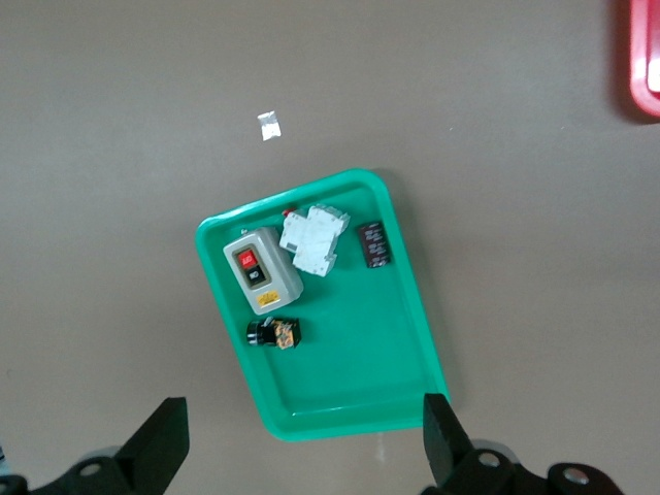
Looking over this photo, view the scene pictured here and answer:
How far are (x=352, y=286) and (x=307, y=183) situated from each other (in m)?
0.140

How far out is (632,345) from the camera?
437mm

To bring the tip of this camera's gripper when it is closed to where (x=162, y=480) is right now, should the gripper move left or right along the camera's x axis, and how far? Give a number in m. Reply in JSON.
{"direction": "left", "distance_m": 0.045}

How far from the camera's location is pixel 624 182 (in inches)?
15.77

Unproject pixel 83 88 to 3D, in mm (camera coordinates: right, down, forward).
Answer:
(-340, -222, 538)

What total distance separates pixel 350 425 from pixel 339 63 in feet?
1.493

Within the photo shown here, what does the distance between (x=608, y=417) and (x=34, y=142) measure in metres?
0.848

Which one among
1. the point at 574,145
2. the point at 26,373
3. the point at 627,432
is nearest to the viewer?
the point at 574,145

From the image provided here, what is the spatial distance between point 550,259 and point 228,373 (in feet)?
1.508

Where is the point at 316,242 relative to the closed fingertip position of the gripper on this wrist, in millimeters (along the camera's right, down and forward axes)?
(-10, -73, 303)

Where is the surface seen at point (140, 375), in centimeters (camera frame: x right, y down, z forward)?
(-31.2, 20.1, 64.4)

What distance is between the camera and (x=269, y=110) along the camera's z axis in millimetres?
478

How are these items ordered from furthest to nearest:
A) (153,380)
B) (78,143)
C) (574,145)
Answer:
1. (153,380)
2. (78,143)
3. (574,145)

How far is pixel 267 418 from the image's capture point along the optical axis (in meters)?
0.566

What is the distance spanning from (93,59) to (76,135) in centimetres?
10.7

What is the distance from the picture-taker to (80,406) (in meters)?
0.701

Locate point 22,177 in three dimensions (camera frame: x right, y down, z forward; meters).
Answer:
(-0.475, -0.113, 0.604)

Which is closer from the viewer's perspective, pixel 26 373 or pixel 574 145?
pixel 574 145

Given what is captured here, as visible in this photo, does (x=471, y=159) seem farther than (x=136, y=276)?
No

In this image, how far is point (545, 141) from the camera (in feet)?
1.346

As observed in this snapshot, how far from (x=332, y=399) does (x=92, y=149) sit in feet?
1.601

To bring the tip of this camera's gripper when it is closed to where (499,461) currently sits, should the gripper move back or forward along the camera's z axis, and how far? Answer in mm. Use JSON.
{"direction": "back", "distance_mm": 62}

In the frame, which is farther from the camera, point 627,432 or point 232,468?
point 232,468

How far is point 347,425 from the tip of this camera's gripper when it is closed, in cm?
41.5

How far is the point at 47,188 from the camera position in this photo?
59.7 centimetres

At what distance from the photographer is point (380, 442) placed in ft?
1.822

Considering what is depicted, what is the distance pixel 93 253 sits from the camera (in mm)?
606
